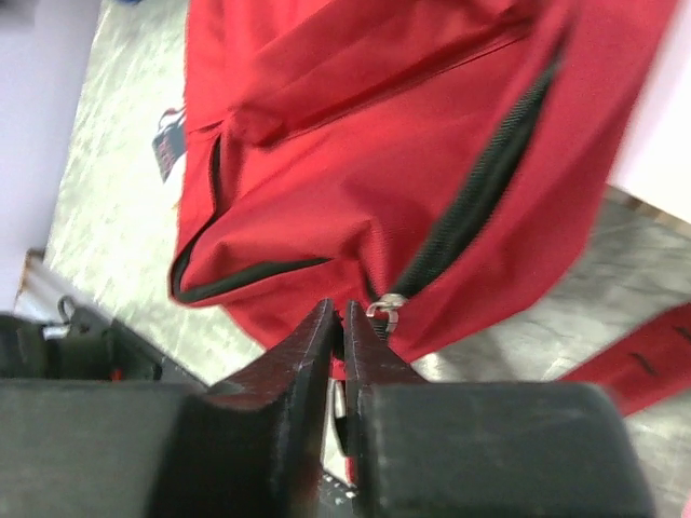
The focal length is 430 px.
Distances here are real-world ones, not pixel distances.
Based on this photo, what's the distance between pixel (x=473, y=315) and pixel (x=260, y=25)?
269 mm
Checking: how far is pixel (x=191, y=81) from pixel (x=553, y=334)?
368 mm
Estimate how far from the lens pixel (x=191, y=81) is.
390 mm
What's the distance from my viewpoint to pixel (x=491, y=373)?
267 mm
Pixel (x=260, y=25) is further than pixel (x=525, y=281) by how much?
121 mm
